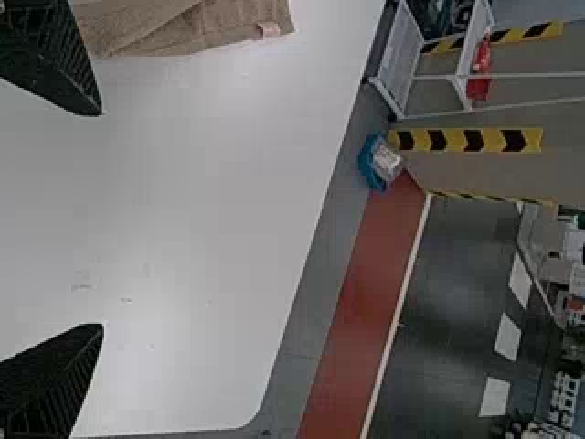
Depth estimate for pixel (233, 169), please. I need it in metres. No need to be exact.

0.47

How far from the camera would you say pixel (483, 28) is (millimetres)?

2141

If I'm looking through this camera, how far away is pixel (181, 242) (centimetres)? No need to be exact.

43

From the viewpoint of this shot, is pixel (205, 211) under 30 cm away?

no

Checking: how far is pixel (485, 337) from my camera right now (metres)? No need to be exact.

5.32

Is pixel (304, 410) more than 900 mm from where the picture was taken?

yes

